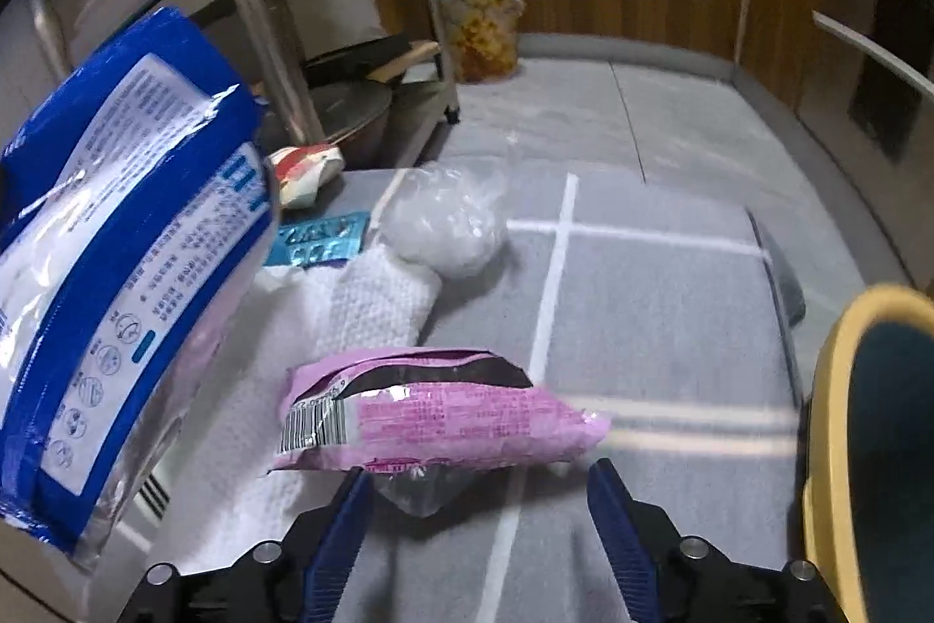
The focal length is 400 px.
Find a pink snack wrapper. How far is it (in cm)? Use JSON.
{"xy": [378, 408], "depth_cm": 12.3}
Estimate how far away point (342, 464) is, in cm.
12.2
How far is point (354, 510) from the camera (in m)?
0.097
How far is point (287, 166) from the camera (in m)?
0.270
